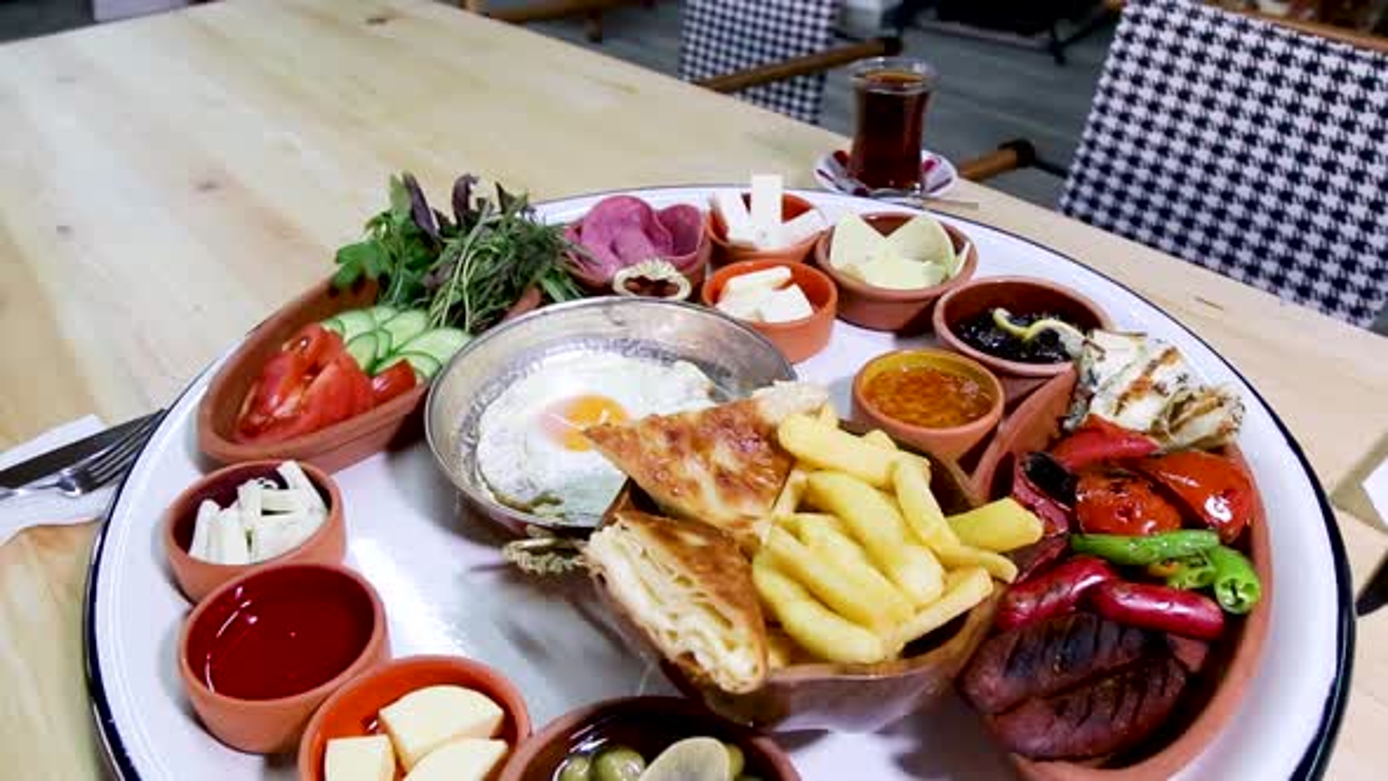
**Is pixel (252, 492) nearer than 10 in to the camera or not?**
No

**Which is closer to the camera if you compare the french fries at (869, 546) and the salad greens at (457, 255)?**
The french fries

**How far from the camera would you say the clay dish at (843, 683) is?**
50.5 cm

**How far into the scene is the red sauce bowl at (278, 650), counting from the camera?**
57.8 cm

